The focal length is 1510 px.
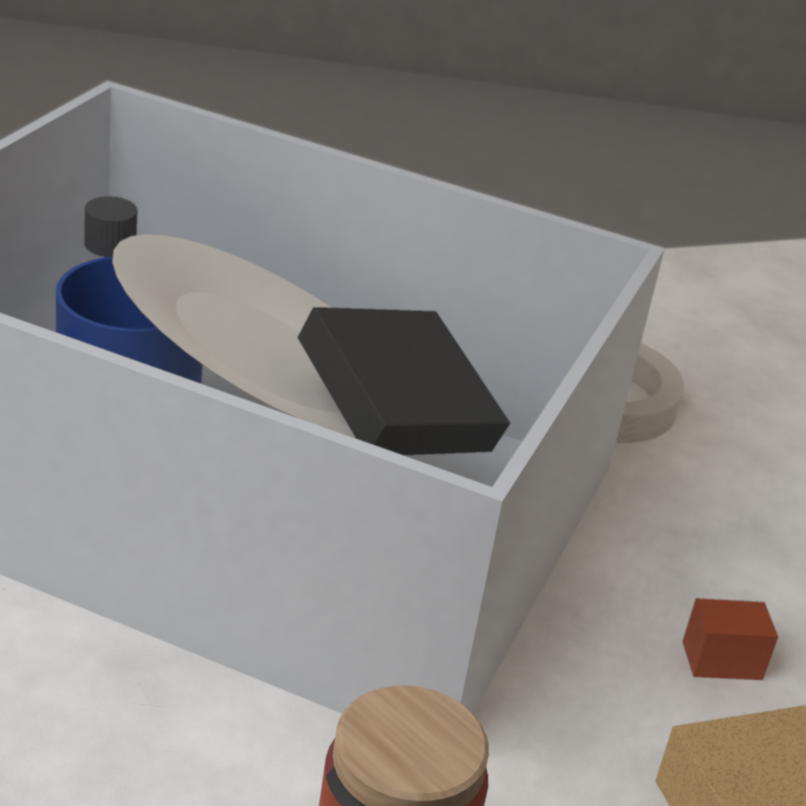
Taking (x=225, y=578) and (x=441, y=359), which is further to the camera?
(x=441, y=359)

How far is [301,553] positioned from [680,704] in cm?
24.2

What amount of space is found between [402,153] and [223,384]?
1.92 m

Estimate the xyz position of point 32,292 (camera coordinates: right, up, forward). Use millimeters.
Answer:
(-250, 74, 1023)

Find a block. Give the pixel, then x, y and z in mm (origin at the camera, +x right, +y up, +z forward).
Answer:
(729,639), at (184, -133, 853)

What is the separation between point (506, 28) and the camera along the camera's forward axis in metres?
3.20

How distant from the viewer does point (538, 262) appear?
3.173 ft

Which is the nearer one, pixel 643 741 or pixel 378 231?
pixel 643 741

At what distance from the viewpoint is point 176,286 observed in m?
0.90

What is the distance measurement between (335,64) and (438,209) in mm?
2349

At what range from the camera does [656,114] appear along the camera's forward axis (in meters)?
3.23

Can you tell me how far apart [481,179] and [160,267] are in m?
2.01

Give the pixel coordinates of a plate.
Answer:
(230, 320)

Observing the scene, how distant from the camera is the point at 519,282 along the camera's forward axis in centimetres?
98.0

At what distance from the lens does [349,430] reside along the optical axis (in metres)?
0.83

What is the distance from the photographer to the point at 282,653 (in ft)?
2.64

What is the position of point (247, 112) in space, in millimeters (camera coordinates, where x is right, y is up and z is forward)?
(-306, 571, 2972)

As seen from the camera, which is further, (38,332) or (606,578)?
(606,578)

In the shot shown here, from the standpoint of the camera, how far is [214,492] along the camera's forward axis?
2.519ft
